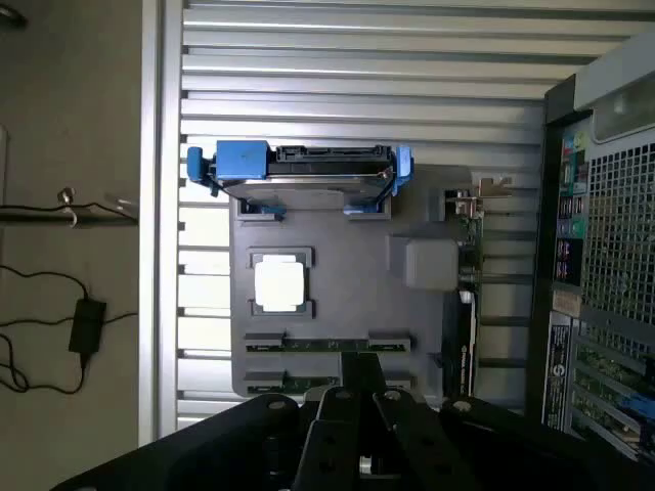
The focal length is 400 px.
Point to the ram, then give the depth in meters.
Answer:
(317, 346), 0.360 meters

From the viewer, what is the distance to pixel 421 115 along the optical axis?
1.194 ft

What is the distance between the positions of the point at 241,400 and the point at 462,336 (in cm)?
21.5

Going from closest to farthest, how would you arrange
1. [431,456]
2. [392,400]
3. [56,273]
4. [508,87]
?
1. [431,456]
2. [392,400]
3. [508,87]
4. [56,273]

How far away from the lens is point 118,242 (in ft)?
4.020

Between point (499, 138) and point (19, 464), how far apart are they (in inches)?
65.27

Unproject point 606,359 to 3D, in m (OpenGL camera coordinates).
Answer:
(0.212, -0.083, -0.301)

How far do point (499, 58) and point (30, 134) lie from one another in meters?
1.396

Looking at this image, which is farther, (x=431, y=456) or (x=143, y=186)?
(x=143, y=186)

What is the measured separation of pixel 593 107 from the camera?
0.962 ft

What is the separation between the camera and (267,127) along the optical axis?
0.367 m

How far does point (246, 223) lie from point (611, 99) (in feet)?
0.964

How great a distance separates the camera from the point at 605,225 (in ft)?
0.934

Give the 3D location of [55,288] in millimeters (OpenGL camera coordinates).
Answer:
(-842, -120, -1239)

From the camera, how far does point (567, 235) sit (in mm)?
328

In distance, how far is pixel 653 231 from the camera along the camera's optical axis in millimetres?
243

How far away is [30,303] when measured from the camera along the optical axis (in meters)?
1.245

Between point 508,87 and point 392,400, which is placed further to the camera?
point 508,87
